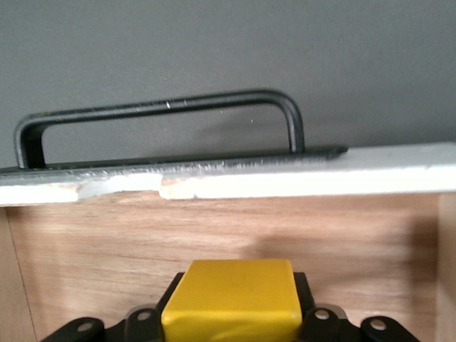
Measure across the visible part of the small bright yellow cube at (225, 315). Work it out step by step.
Physical size ≈ 4.9 cm
Endpoints: (162, 315), (301, 315)
Apparent size = 301 - 162 = 139 px
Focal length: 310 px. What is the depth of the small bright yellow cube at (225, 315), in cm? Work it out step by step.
Depth = focal length · physical size / apparent size = 310 · 4.9 / 139 = 10.9 cm
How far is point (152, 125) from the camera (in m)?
0.309
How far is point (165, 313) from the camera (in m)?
0.106
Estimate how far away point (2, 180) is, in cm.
15.5
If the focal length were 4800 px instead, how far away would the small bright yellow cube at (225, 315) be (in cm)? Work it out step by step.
Depth = focal length · physical size / apparent size = 4800 · 4.9 / 139 = 169.2 cm
